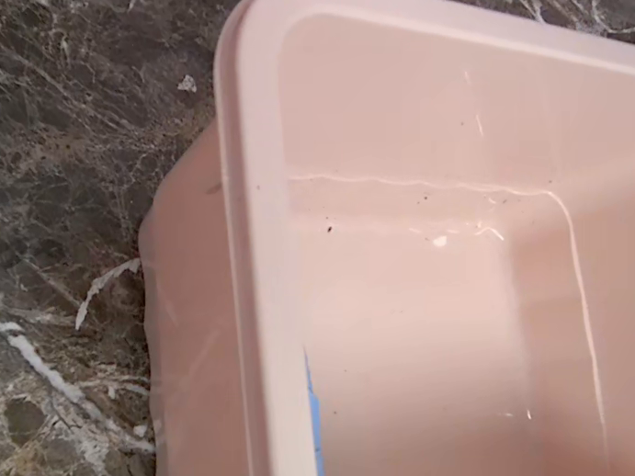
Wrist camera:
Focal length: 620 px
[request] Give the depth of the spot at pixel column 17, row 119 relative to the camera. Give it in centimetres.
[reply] Close to 25.7cm.
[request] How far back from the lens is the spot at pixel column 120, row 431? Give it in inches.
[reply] Looks like 10.0in.
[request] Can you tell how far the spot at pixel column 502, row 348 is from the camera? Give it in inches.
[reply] The depth is 15.5in.
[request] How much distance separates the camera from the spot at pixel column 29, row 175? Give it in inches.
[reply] That's 10.0in.
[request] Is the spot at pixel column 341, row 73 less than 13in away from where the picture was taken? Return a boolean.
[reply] True
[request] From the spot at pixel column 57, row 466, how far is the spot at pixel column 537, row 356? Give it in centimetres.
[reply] I'd say 28.5cm.
